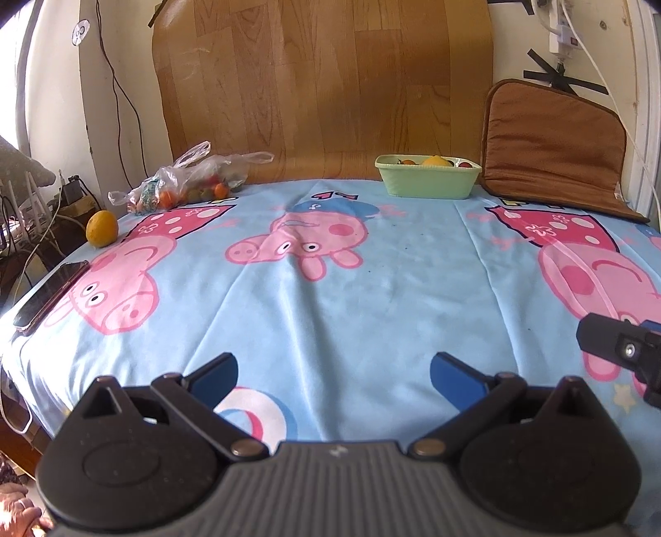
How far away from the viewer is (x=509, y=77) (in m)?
0.446

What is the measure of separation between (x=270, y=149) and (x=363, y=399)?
24.29 inches

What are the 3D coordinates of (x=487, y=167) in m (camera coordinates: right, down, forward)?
(0.305, -0.238, 0.549)

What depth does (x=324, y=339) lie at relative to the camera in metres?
0.211

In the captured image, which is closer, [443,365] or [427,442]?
[427,442]

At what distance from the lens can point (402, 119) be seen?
0.548 meters

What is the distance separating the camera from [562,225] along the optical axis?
344 mm

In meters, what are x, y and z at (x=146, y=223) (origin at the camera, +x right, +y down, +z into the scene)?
(-0.350, -0.109, 0.475)

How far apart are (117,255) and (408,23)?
2.110ft

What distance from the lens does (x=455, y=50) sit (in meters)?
0.425

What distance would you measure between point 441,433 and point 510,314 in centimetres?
18.5

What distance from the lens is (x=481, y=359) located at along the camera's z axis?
0.182m

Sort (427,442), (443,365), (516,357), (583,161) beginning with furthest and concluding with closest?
(583,161) → (516,357) → (443,365) → (427,442)

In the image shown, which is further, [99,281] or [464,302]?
[99,281]

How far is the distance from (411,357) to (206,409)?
0.145 metres

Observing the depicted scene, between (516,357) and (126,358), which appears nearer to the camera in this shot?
(516,357)

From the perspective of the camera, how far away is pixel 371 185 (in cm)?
53.2

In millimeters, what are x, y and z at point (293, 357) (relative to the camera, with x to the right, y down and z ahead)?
(-30, 49, 200)

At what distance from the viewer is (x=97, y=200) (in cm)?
53.9

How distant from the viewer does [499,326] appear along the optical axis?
0.671 feet

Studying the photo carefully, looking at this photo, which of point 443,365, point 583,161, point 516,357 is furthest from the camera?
point 583,161

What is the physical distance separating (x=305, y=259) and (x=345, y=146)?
40.2cm

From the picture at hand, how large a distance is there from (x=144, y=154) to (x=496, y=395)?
3.026 feet
